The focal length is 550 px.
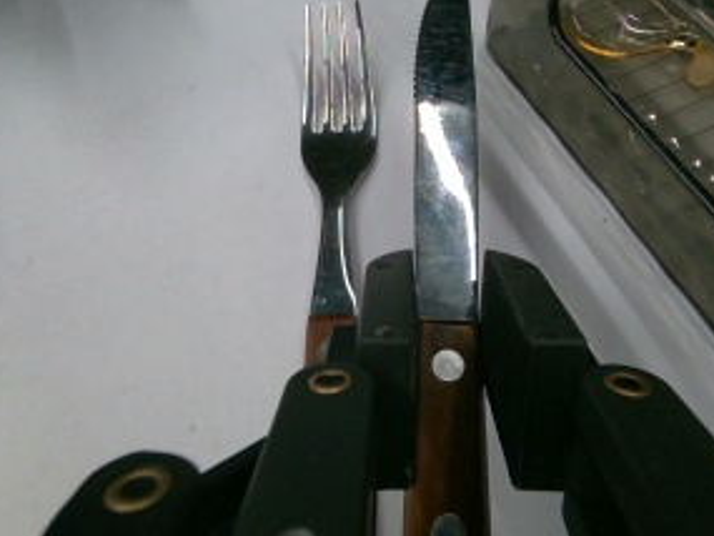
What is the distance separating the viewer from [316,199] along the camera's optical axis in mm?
167

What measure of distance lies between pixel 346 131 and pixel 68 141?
3.74 inches

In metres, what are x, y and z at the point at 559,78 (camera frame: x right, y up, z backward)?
(0.058, 0.054, -0.149)

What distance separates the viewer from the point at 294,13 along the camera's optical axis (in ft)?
0.67

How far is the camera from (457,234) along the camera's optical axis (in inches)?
3.71

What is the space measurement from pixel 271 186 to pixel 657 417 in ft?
0.44

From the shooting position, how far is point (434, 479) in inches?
3.08

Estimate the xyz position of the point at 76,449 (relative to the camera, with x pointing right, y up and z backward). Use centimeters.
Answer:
(-7.1, -4.6, -14.3)

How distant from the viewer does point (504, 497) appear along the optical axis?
4.51 inches

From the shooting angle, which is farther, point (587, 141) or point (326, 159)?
point (326, 159)

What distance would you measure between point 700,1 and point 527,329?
0.249 feet

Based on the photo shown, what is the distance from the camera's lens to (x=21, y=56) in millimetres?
211

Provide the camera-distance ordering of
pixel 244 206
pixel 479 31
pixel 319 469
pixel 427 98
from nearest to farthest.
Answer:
pixel 319 469 → pixel 427 98 → pixel 244 206 → pixel 479 31

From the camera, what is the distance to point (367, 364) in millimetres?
74

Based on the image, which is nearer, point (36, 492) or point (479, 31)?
point (36, 492)

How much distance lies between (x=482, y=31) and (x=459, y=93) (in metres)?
0.10

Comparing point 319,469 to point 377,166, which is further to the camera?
point 377,166

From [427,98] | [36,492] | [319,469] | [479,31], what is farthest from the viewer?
[479,31]

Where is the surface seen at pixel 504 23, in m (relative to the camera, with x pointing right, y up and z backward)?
(0.046, 0.076, -0.165)

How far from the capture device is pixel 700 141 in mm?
157

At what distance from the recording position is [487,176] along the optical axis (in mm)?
163

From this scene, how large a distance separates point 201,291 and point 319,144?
0.192 feet

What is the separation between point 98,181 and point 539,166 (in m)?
0.14
